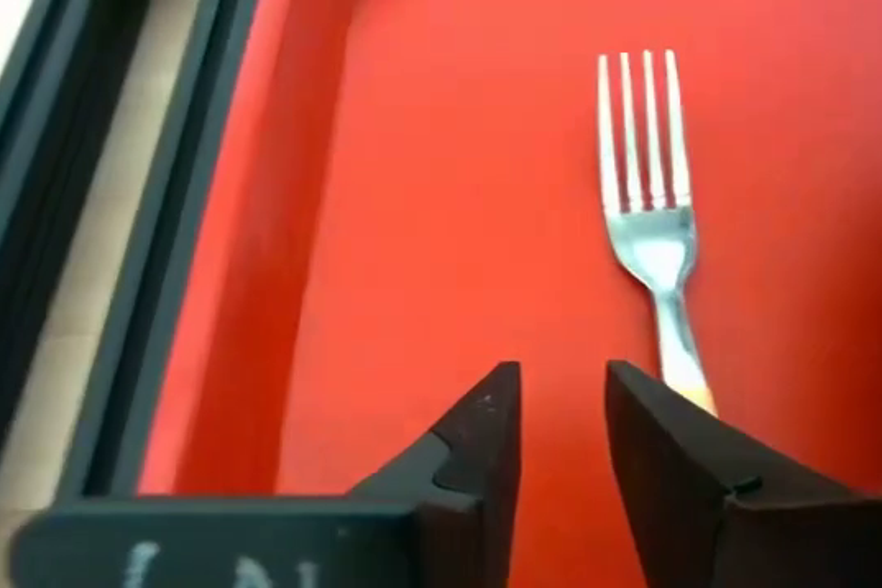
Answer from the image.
[request] If the end effector travels 7 cm straight along where it's pointed, does it stop short of the fork?
[reply] No
[request] need to line up on the fork, how much each way
No need to be exact. Reply in plain English.
[reply] Shift it 3 cm to the right and 2 cm up.
[request] Say whether the arm needs to shift left or right to align with the handle. Reply in plain English.
[reply] Right, judging by the image.
